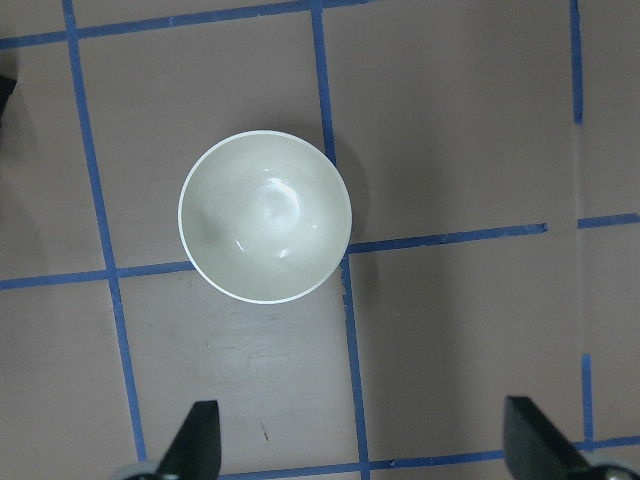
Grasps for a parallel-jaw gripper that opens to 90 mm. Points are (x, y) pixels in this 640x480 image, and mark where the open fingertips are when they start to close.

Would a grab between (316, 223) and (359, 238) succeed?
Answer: Yes

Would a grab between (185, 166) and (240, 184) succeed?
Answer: Yes

